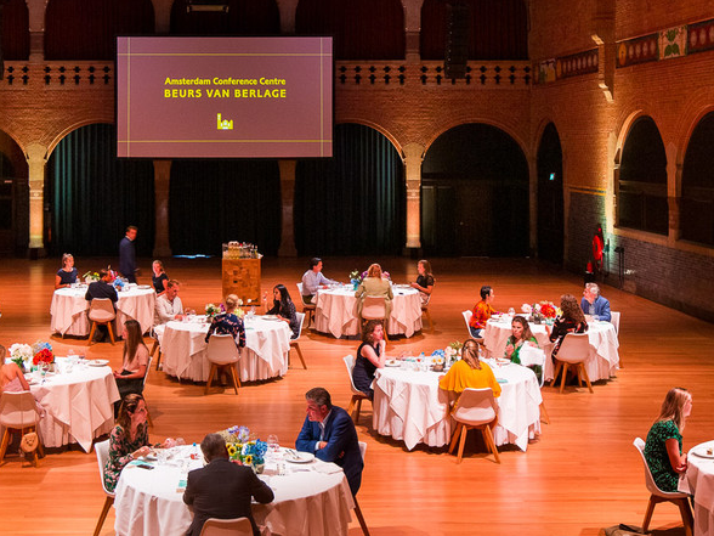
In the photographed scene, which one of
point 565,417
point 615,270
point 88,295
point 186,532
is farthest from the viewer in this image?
point 615,270

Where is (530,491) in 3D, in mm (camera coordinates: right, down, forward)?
(1304, 1701, 8704)

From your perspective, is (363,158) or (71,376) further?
(363,158)

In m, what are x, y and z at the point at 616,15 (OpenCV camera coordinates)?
(4.58, -4.52, 19.45)

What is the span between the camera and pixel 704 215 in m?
16.3

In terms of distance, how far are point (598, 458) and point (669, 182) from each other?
8482 millimetres

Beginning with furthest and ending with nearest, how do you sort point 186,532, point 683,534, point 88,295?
point 88,295 → point 683,534 → point 186,532

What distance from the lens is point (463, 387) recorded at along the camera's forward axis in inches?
367

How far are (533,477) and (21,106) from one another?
55.8ft

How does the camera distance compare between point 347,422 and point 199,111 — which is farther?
point 199,111

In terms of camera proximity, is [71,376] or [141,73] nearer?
[71,376]

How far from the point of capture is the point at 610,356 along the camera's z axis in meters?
12.7

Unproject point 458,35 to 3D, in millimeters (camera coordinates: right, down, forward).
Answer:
(1957, -4520, 20901)

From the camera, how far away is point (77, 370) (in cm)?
960

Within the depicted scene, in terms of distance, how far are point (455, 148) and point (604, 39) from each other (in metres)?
6.03

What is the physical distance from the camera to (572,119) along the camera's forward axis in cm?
2174

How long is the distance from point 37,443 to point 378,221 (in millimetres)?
16421

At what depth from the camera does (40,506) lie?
789 cm

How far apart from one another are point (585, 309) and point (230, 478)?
775 cm

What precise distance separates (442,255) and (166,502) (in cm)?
1909

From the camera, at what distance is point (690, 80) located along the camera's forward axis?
16.3m

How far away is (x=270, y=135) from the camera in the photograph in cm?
2159

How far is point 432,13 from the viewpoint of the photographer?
24.0 m
